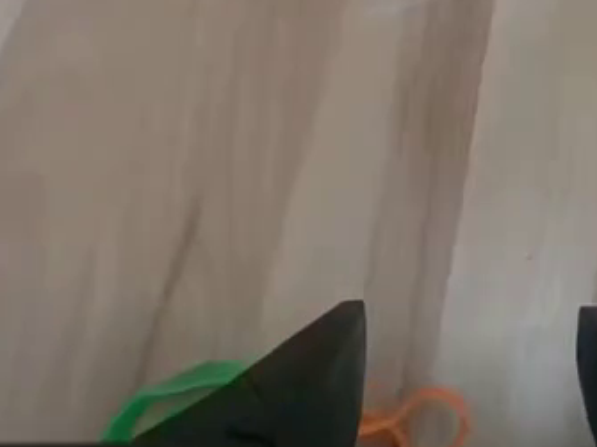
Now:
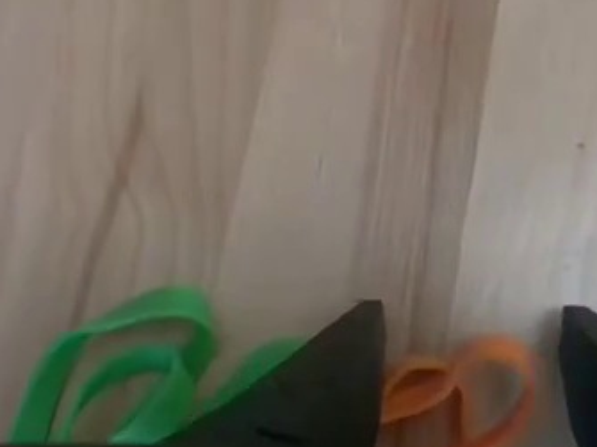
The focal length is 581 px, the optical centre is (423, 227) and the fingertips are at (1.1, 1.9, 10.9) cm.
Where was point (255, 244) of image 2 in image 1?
[281, 327]
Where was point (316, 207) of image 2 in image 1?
[330, 295]
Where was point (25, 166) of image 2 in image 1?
[100, 260]
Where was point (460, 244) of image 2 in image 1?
[440, 326]
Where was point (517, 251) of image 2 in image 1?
[481, 334]
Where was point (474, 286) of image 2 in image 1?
[449, 358]
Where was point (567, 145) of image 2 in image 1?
[520, 256]
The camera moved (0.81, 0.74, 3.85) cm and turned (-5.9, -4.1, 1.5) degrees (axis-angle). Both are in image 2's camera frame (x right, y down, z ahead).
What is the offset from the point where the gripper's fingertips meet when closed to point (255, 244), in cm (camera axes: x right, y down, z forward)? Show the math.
In image 1: (281, 327)
Lens distortion: small
With the camera's turn undone = (281, 327) rotated by (5.9, 4.1, -1.5) degrees = (328, 268)
Shift in x = 328 - 255 = 73 px
Pixels from centre = 328 - 423 = -95 px
Depth = (focal length × move right - pixels from centre × move ahead) / shift = (581 × 0.81 - (-95) × 3.85) / 73 = (470.61 - (-365.75)) / 73 = 836.36 / 73 = 11.5 cm
Right of the camera = (x - centre x) × depth / focal length = (255 - 423) × 11.5 / 581 = -3.3 cm
Down from the camera = (y - centre y) × depth / focal length = (244 - 227) × 11.5 / 581 = 0.3 cm
Offset = (right, down, depth) - fingertips = (-3.3, 0.3, 11.5) - (1.1, 1.9, 10.9) = (-4.4, -1.6, 0.6) cm
Is that point where the fingertips would close? maybe
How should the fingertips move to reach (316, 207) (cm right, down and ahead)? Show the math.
In image 1: (330, 295)
Lens distortion: small
With the camera's turn undone = (330, 295) rotated by (5.9, 4.1, -1.5) degrees = (374, 236)
Shift in x = 374 - 316 = 58 px
Pixels from centre = 374 - 423 = -49 px
Depth = (focal length × move right - pixels from centre × move ahead) / shift = (581 × 0.81 - (-49) × 3.85) / 58 = (470.61 - (-188.65)) / 58 = 659.26 / 58 = 11.4 cm
Right of the camera = (x - centre x) × depth / focal length = (316 - 423) × 11.4 / 581 = -2.1 cm
Down from the camera = (y - centre y) × depth / focal length = (207 - 227) × 11.4 / 581 = -0.4 cm
Offset = (right, down, depth) - fingertips = (-2.1, -0.4, 11.4) - (1.1, 1.9, 10.9) = (-3.2, -2.3, 0.5) cm
Is that point where the fingertips would close? no
